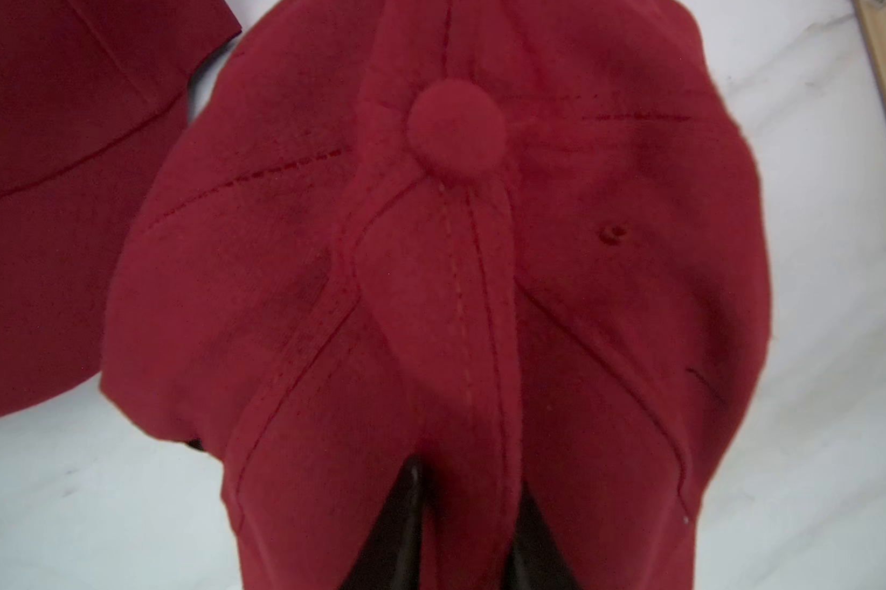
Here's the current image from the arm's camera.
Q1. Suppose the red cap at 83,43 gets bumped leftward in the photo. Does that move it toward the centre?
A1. No.

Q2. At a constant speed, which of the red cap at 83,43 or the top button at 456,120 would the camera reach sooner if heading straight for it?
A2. The top button.

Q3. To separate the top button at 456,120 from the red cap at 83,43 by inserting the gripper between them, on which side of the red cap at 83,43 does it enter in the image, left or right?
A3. Right.

